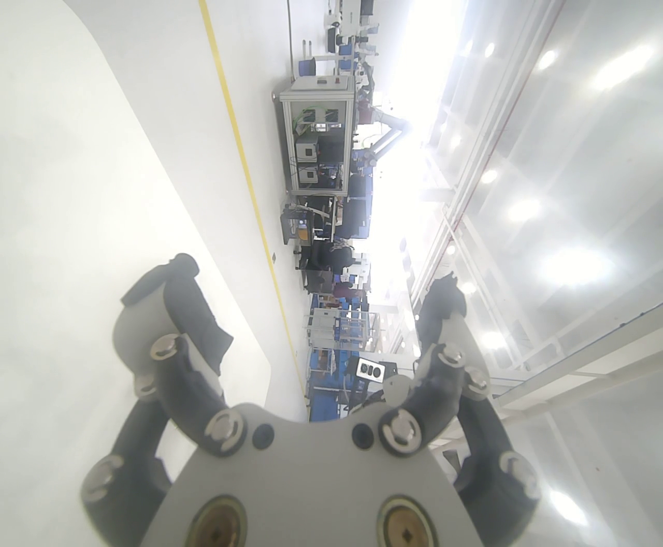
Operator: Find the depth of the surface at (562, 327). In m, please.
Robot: about 3.55 m
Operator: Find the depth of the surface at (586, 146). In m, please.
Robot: about 3.20 m
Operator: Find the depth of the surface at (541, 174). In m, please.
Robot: about 3.94 m
